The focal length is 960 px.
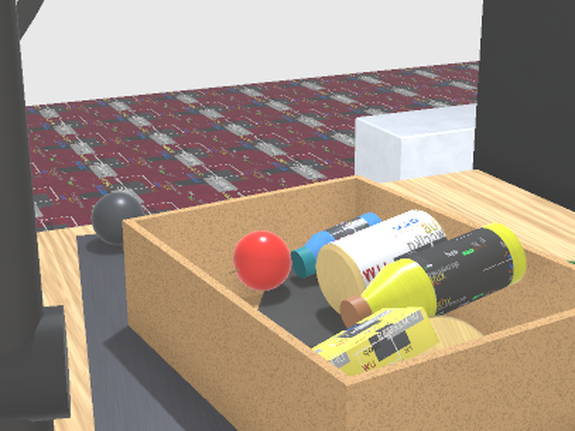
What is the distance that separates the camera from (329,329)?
883 mm

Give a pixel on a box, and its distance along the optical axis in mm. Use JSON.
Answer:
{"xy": [380, 341], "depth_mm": 730}

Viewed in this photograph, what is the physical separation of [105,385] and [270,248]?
0.673ft

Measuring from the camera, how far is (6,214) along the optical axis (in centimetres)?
62.4

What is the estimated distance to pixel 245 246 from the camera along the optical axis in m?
0.941

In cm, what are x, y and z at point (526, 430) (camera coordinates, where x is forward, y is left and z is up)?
(79.1, -19.1, -17.2)

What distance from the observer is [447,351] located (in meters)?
0.723

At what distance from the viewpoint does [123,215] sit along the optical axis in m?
1.219

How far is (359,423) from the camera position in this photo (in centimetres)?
69.0

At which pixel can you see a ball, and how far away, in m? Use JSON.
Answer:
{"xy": [113, 214], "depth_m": 1.217}

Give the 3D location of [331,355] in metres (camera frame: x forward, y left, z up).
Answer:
(0.728, -0.032, -0.105)

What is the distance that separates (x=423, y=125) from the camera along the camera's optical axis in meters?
2.423

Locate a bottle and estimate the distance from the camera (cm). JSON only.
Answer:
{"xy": [444, 274], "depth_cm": 83.4}

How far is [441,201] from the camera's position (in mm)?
1430

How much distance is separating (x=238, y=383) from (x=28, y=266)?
0.802 ft
